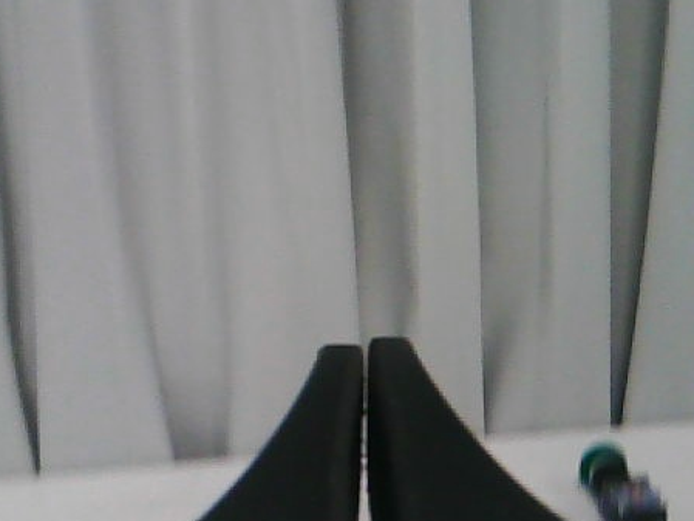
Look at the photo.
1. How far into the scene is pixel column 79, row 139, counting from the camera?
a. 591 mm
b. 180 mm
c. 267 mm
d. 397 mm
a
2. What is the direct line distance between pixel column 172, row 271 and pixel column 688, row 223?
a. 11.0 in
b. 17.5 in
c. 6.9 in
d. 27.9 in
b
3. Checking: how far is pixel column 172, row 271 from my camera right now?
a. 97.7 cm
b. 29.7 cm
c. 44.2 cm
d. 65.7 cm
d
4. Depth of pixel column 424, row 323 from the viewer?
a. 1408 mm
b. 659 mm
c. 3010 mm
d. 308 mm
b
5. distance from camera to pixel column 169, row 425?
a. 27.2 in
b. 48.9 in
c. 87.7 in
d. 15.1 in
a
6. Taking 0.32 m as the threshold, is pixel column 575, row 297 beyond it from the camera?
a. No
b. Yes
b
